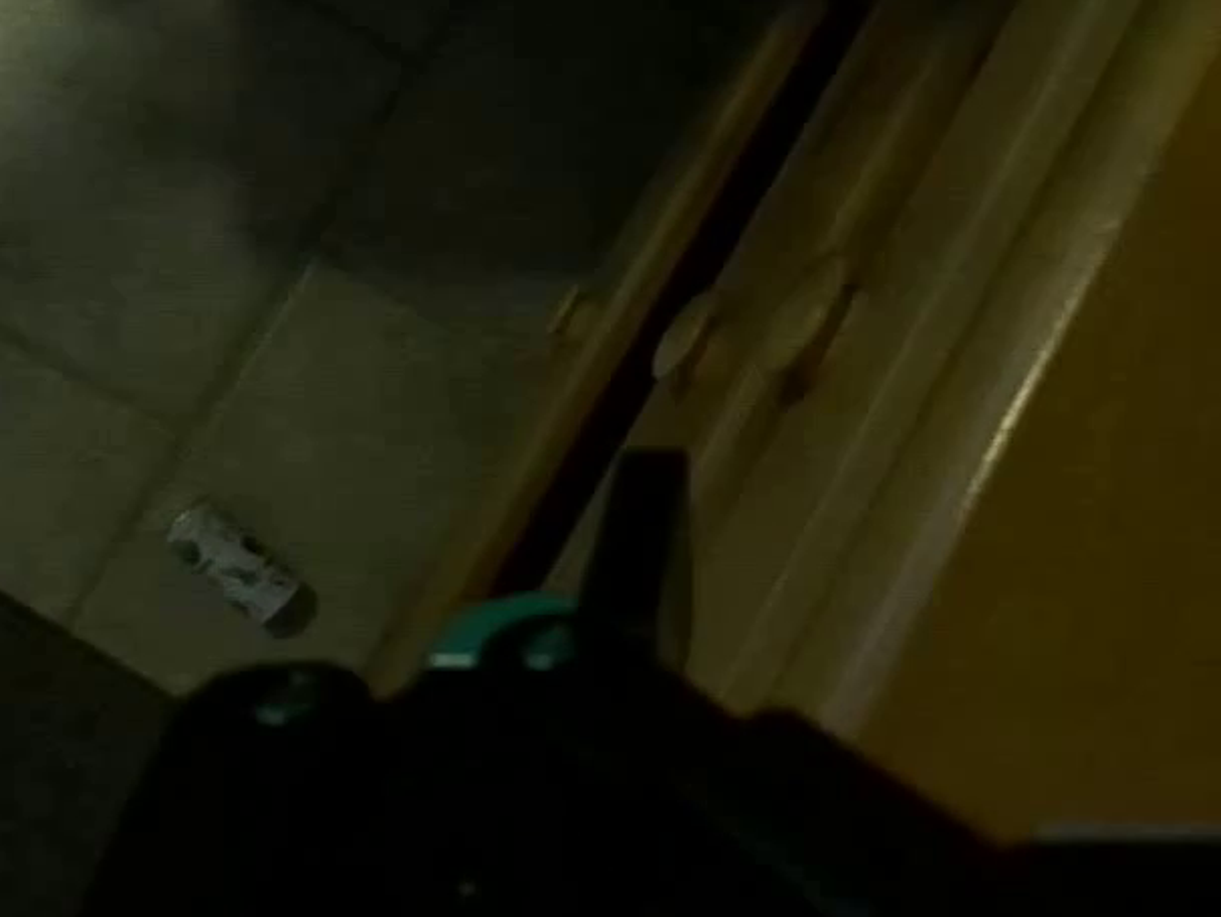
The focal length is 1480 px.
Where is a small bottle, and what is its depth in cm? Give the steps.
Location: (216, 549)
Endpoints: (177, 515), (305, 625)
Apparent size = √((305 - 177)² + (625 - 515)²) = 169 px
Real size ≈ 11.5 cm
Depth = focal length × real size / apparent size = 1480 × 11.5 / 169 = 100.7 cm
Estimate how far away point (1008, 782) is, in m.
0.274
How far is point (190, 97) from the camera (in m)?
1.021
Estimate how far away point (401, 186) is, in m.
1.057
